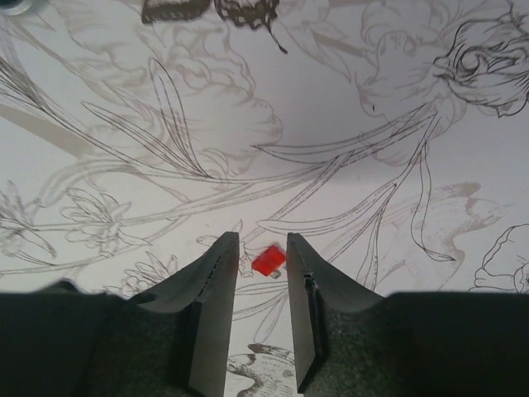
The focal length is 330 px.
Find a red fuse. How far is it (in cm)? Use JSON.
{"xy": [273, 258], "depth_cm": 19.4}
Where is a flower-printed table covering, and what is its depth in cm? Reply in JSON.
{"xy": [359, 126], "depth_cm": 16.4}
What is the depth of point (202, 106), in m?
0.160
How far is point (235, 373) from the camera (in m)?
0.237
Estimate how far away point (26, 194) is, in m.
0.179
